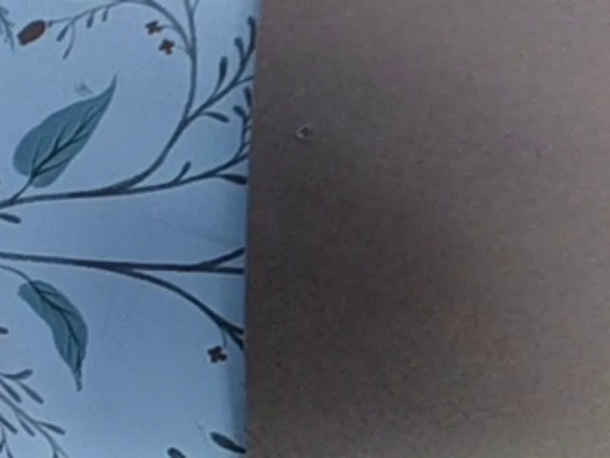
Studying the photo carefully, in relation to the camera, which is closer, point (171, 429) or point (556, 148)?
point (171, 429)

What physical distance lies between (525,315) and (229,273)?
7.8 cm

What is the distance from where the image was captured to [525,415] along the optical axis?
153 millimetres

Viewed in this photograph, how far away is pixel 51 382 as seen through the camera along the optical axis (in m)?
0.137

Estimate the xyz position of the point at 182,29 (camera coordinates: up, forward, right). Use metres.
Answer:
(0.052, 0.155, -0.033)

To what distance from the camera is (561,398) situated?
15.5cm

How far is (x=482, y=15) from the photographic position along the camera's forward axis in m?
0.169

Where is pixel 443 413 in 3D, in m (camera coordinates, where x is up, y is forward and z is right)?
(-0.047, 0.149, 0.035)

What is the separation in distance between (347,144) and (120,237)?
0.060 m

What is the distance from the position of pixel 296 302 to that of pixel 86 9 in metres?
0.095

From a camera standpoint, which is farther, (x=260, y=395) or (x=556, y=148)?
(x=556, y=148)

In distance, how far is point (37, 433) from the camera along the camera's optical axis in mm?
135

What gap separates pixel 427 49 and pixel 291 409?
0.333 feet

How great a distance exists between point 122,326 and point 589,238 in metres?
0.128

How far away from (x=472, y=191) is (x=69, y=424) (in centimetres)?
11.8

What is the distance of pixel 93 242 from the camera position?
144 mm

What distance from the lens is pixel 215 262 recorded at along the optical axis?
0.148m

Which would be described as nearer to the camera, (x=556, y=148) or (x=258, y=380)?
(x=258, y=380)

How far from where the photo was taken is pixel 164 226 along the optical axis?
5.80 inches

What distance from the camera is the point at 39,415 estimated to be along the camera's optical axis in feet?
0.446

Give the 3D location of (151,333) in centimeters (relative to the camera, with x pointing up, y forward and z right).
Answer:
(-2.4, 14.3, -3.7)
